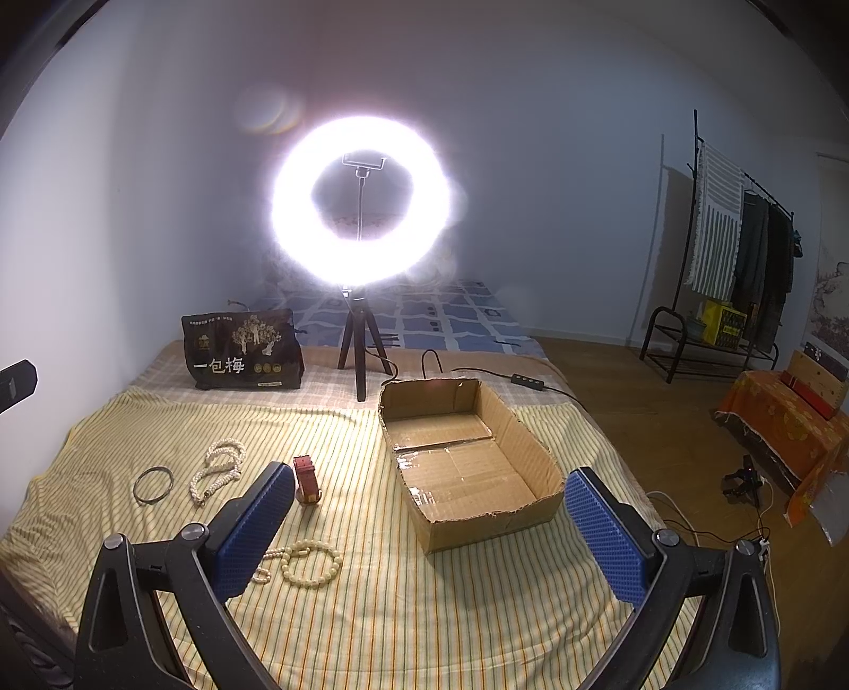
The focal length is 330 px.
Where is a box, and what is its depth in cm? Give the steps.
Position in the image: (478, 477)
Edges: (398, 473), (531, 433)
Size in pixels = √((531 - 398)² + (473 - 433)²) = 139 px
Real size ≈ 18.2 cm
Depth = focal length × real size / size in pixels = 330 × 18.2 / 139 = 43.2 cm
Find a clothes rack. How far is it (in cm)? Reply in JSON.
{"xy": [676, 362], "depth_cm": 145.9}
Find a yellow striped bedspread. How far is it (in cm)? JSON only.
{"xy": [523, 609], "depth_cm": 24.3}
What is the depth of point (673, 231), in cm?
163.8
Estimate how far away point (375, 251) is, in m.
0.52
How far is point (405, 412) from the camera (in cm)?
51.6
